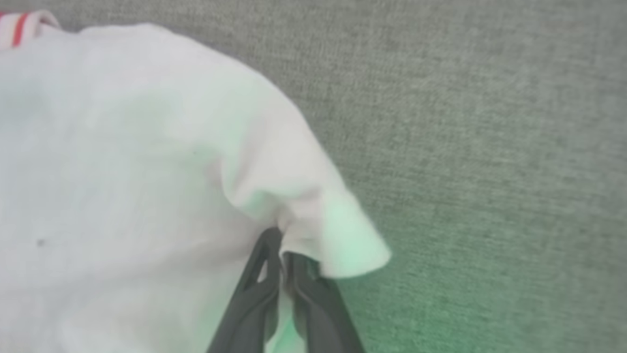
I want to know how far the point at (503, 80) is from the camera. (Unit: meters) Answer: Approx. 0.098 m.
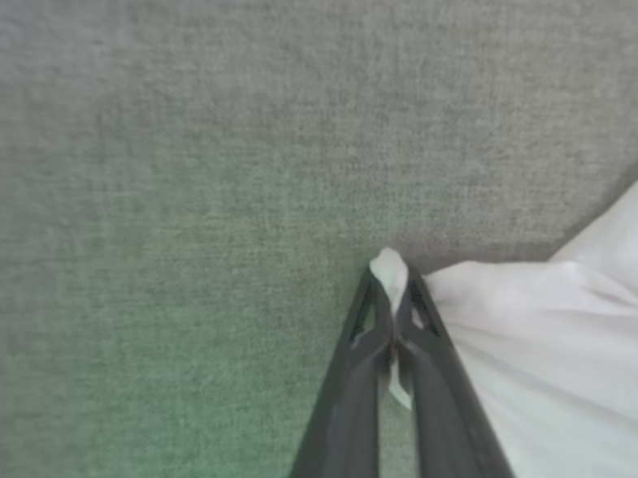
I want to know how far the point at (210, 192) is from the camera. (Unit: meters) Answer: Approx. 0.092 m.
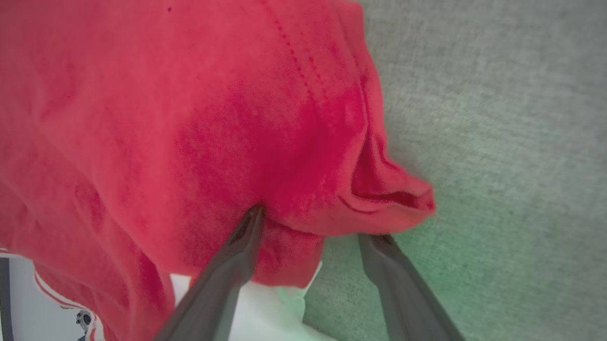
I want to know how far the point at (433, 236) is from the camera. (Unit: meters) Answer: Approx. 0.089 m.
